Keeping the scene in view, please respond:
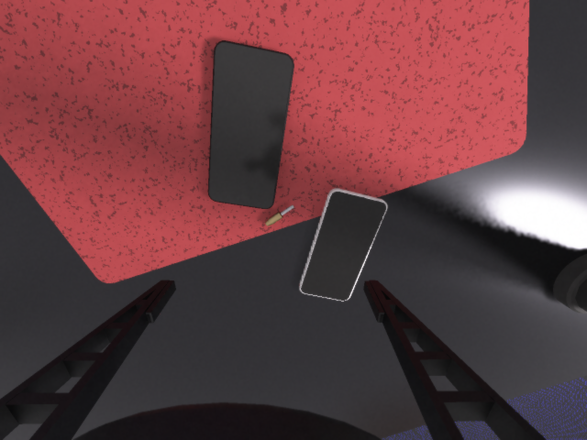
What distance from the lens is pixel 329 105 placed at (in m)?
0.245

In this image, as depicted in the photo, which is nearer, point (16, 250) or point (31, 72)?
point (31, 72)

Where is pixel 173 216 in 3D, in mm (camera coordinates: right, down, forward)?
(-141, -4, 285)

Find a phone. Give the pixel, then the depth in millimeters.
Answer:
(248, 123), 242 millimeters

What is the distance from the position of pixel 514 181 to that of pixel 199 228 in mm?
373

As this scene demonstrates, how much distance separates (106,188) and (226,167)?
139 mm

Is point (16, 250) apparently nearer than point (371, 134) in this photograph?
No

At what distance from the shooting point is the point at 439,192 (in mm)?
283

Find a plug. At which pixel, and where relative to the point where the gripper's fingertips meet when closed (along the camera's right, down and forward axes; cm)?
[278, 216], offset (-0.6, -3.7, 15.6)

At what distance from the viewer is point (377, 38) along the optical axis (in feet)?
0.738

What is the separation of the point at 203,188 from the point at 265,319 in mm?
203

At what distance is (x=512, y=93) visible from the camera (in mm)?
245

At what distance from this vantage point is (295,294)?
1.091 ft

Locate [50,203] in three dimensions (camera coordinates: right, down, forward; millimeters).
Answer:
(-275, -19, 275)

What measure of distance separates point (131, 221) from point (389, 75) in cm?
32.2

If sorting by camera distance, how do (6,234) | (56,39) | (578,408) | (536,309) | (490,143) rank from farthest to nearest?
(578,408) → (536,309) → (6,234) → (490,143) → (56,39)

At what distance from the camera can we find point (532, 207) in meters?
0.294

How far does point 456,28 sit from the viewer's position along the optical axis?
0.224 m

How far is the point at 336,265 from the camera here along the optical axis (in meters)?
0.306
